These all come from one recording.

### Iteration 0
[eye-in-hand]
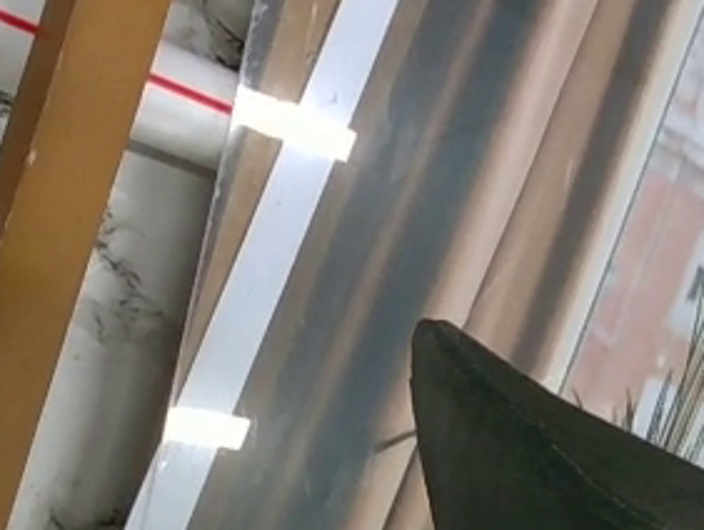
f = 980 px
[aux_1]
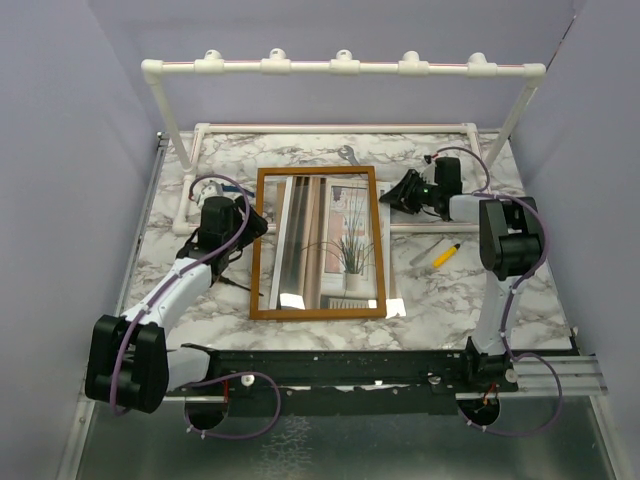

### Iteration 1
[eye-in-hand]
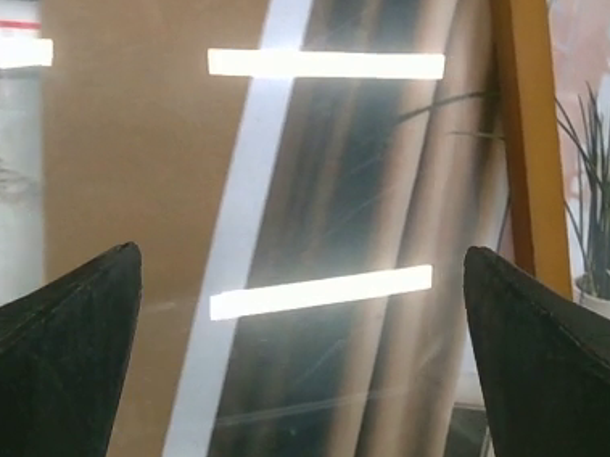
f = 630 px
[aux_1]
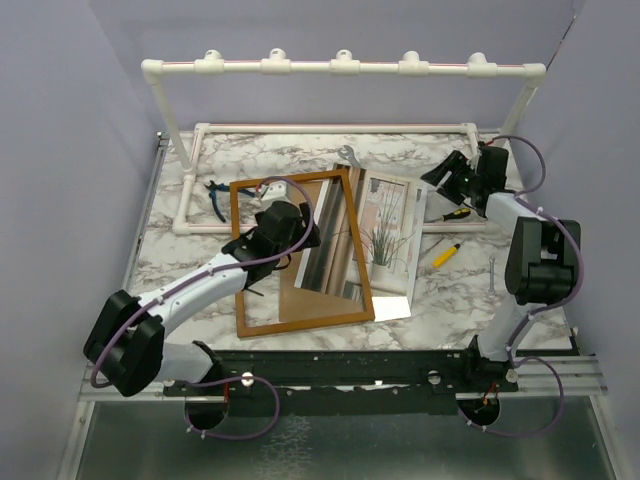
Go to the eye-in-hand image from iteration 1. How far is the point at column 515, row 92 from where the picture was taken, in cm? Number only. 26.7
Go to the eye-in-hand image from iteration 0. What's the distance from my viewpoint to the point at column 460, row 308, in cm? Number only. 28.5
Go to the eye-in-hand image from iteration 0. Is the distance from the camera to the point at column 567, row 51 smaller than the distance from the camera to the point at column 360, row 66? no
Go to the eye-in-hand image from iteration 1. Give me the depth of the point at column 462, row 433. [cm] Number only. 29.2
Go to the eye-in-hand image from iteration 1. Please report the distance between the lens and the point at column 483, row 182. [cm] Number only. 28.1
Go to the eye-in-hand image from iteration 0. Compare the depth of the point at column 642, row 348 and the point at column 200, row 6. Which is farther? point at column 642, row 348
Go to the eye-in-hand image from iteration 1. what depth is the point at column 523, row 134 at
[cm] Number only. 26.7
